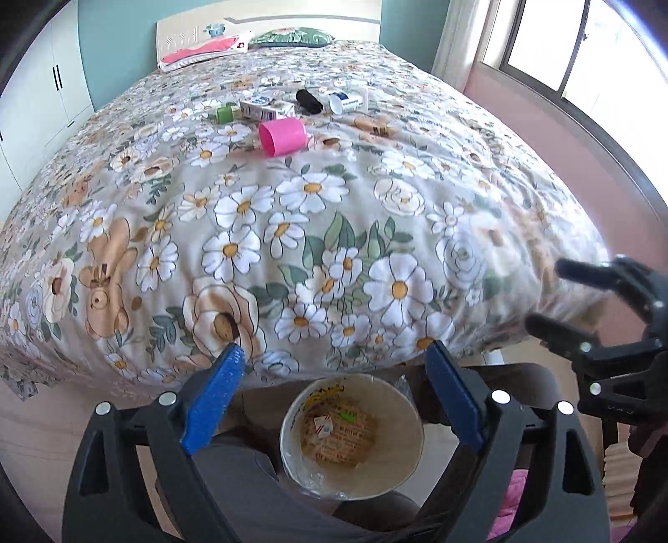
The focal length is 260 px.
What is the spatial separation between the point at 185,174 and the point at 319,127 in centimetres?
25.3

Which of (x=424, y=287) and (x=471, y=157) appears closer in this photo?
(x=424, y=287)

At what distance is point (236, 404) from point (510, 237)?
2.495 feet

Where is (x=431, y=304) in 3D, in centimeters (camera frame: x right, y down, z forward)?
(10.2, 2.9, 26.2)

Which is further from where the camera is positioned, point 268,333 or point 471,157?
point 471,157

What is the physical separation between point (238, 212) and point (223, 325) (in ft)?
0.413

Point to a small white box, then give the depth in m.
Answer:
[266,107], 0.392 m

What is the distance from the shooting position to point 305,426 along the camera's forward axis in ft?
1.954

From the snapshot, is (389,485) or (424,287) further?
(389,485)

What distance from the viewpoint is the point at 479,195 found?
0.322 m

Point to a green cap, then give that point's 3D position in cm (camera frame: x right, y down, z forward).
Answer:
(225, 113), at (-22.6, -33.3, 40.5)

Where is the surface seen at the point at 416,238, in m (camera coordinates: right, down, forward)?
(0.087, -0.043, 0.268)

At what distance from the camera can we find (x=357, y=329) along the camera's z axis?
0.256 meters

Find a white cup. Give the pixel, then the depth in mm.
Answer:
(343, 101), 428 mm

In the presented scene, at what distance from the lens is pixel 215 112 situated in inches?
17.67

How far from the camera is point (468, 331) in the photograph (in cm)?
29.0

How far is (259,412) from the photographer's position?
633mm

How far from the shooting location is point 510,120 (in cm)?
112.0

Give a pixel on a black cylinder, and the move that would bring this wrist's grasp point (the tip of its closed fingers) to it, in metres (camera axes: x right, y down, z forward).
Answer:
(308, 101), offset (-0.060, -0.411, 0.320)

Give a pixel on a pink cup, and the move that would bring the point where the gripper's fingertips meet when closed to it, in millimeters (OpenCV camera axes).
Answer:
[283, 136], offset (-75, -234, 187)

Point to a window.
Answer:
(583,49)

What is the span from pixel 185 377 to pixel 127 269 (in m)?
0.147

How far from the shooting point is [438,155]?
39.0 cm
